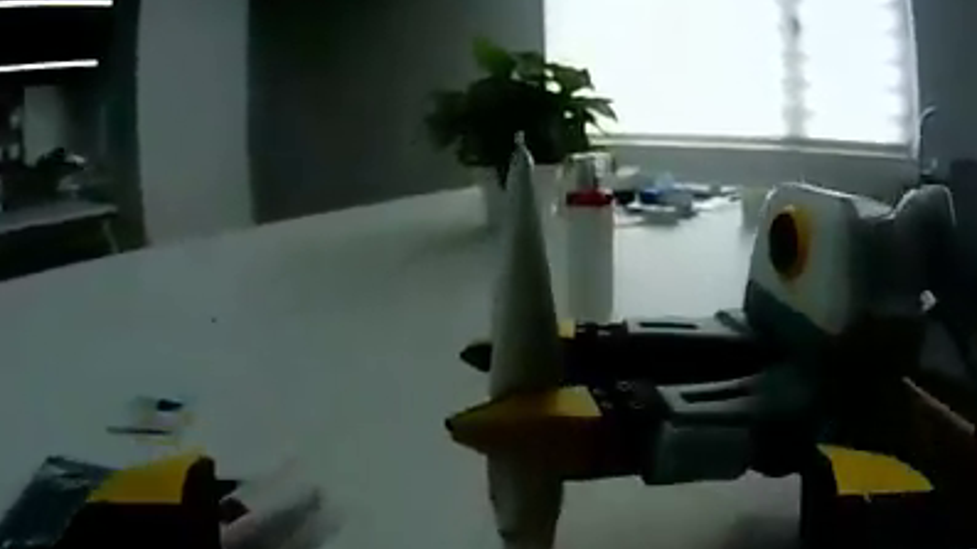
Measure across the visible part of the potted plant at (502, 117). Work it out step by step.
Real size ≈ 27.9 cm
Edges: (455, 154), (568, 66)
Size in the image = √((568 - 455)² + (154 - 66)²) = 143 px
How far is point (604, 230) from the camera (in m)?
0.483
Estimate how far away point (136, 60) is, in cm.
211.0
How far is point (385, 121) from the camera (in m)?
3.026
